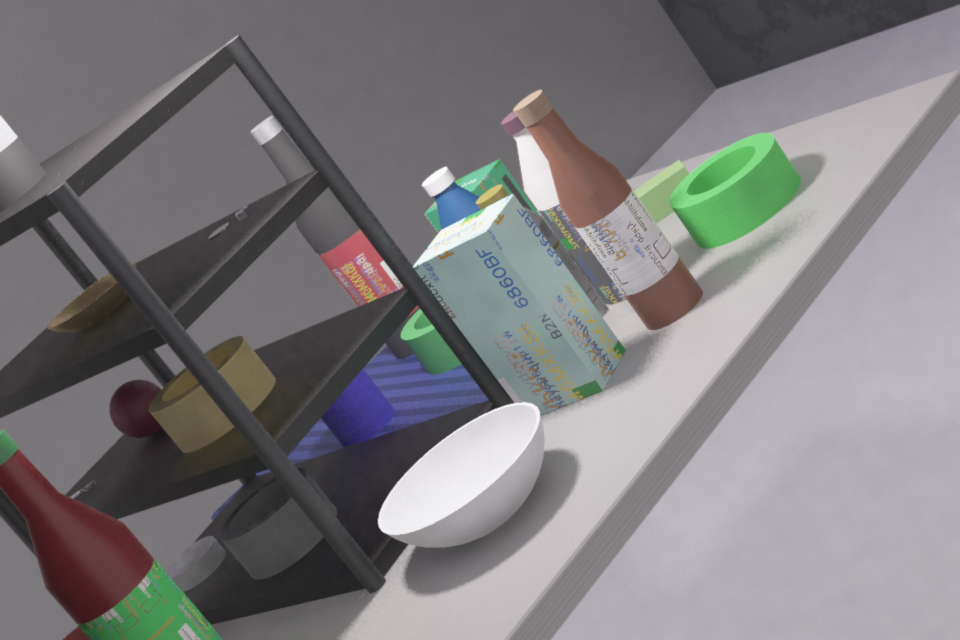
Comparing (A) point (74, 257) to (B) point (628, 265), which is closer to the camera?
(B) point (628, 265)

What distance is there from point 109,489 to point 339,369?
0.965ft

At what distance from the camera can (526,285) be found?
4.830 feet

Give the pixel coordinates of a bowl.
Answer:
(467, 476)

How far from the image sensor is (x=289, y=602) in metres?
1.53

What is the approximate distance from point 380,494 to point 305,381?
13.7 cm

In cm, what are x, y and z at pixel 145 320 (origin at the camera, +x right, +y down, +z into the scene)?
(-27.5, 0.0, 144.1)

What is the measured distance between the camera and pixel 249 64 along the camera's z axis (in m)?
1.50

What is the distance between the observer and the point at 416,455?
1.61 meters

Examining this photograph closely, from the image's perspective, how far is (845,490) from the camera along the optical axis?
2.87m

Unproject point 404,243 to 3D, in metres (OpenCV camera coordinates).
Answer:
(-0.204, -0.206, 4.721)

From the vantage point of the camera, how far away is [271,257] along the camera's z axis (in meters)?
4.49

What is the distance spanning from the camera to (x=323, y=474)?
1736 mm

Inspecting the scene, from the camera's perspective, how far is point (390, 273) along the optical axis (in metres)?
1.92

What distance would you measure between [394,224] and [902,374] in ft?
6.33

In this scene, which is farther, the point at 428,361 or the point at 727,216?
the point at 428,361

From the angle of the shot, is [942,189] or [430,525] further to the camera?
[942,189]

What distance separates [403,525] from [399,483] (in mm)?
46
